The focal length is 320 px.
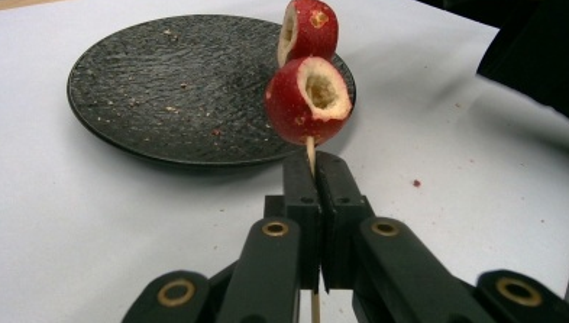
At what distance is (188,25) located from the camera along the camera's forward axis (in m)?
0.294

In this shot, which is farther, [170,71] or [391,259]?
[170,71]

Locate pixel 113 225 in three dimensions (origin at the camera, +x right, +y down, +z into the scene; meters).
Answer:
(-0.090, 0.033, 0.163)

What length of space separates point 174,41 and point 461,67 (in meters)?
0.297

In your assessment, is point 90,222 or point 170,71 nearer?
point 90,222

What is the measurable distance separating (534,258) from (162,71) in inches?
10.97

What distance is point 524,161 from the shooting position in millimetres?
239

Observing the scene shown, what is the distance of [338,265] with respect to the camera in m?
0.079

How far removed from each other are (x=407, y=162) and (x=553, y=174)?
0.362 ft

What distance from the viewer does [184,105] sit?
0.224m

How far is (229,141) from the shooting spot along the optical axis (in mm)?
198

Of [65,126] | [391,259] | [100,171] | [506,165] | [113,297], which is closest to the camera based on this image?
[391,259]

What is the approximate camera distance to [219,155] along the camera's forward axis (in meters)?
0.180

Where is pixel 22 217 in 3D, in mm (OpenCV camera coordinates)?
(-136, 29, 159)

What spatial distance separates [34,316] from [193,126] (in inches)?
4.97

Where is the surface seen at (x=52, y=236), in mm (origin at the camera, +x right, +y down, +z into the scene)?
(-116, 38, 155)

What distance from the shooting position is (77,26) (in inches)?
12.11

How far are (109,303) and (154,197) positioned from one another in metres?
0.059

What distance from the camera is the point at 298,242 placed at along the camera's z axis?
0.221ft

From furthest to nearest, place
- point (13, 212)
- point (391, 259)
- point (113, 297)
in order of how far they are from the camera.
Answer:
point (13, 212) → point (113, 297) → point (391, 259)

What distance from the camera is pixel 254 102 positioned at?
237mm

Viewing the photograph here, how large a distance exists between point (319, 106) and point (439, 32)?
375 mm

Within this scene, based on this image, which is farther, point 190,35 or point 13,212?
point 190,35
